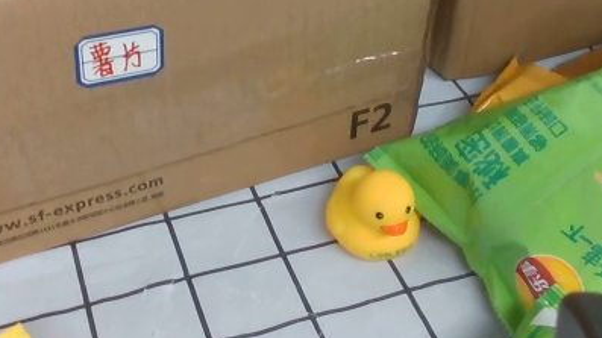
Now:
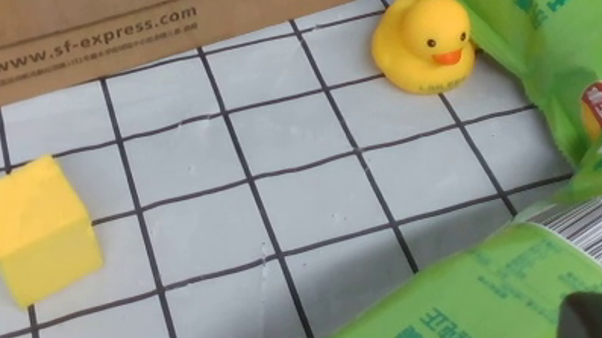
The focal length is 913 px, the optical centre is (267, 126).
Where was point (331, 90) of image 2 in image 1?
[288, 255]
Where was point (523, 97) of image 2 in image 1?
[465, 265]
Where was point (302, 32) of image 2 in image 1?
[261, 198]
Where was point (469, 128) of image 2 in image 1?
[416, 293]
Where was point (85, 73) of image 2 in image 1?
[57, 238]
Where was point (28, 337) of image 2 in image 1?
out of view
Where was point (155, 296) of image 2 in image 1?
out of view
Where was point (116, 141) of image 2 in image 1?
[84, 306]
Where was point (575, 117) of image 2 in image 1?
[511, 287]
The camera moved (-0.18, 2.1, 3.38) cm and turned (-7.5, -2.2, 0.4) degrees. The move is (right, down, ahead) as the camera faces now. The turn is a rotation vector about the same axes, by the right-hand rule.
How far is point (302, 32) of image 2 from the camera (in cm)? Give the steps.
Match in image 1: (261, 198)
Lens distortion: small
Without the rotation = (261, 198) rotated by (7.5, 2.2, -0.4) degrees = (296, 78)
Disparity in y = 78 − 32 = 46 px
Pixels from centre = 78 − 126 = -48 px
Depth = (focal length × move down − pixels from centre × move ahead) / disparity = (913 × 2.1 − (-48) × 3.38) / 46 = (1917.3 − (-162.24)) / 46 = 2079.54 / 46 = 45.2 cm
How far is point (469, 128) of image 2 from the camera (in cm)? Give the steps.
Match in image 1: (416, 293)
Lens distortion: small
Without the rotation = (416, 293) rotated by (7.5, 2.2, -0.4) degrees = (450, 171)
Disparity in y = 171 − 128 = 43 px
Pixels from centre = 171 − 126 = 45 px
Depth = (focal length × move down − pixels from centre × move ahead) / disparity = (913 × 2.1 − 45 × 3.38) / 43 = (1917.3 − 152.1) / 43 = 1765.2 / 43 = 41.1 cm
